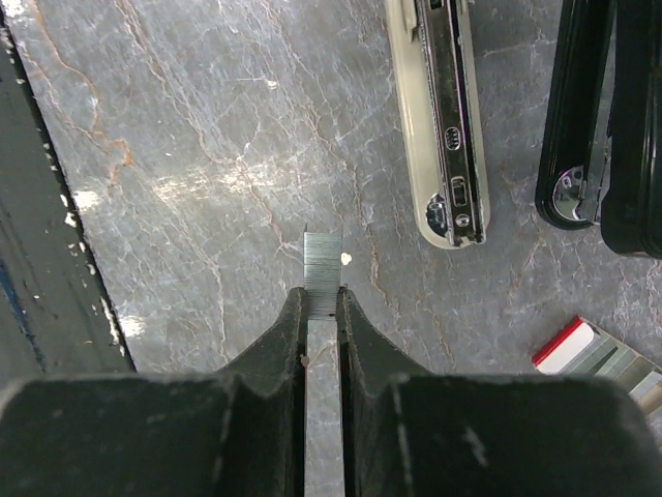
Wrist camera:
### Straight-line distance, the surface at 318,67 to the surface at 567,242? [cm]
Around 15.7 cm.

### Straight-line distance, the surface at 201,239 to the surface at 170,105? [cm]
Around 7.3 cm.

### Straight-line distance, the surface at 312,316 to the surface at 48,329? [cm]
Around 21.7 cm.

